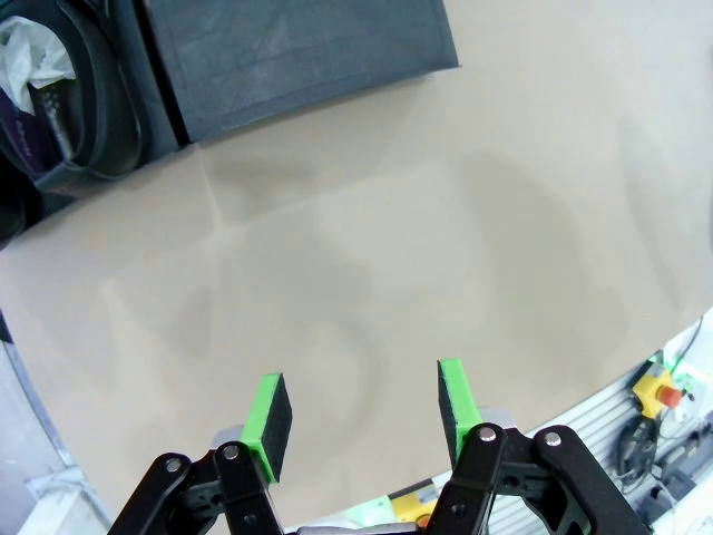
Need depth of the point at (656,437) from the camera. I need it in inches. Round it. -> Roughly 25 in.
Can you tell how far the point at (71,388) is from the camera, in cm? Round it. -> Roughly 32 cm.
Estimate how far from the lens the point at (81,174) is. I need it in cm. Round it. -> Roughly 17 cm.
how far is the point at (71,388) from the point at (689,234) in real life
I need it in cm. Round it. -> Roughly 79 cm.
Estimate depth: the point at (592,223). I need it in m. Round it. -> Roughly 0.40 m.
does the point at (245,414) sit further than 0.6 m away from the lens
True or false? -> False.
